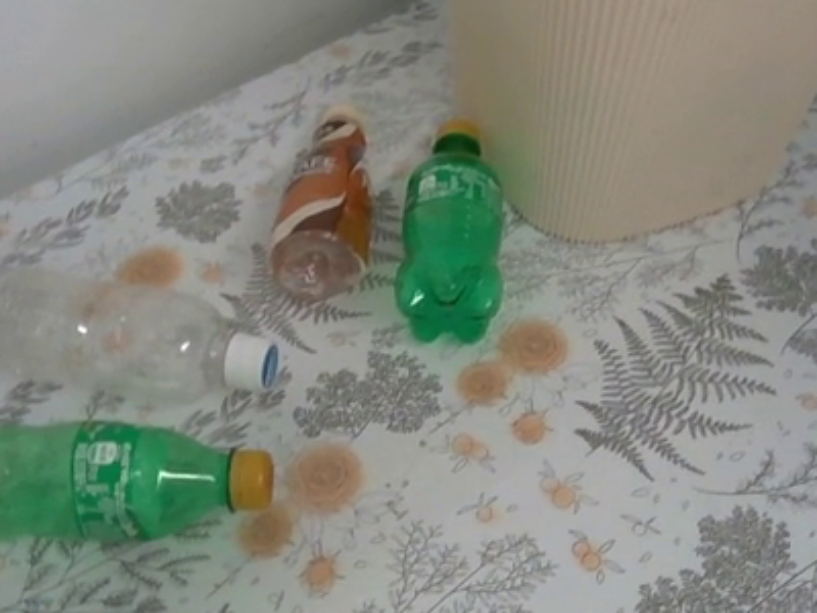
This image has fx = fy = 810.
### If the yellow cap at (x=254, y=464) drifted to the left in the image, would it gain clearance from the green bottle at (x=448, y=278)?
yes

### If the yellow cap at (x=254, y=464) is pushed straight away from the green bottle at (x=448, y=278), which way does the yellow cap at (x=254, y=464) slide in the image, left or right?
left

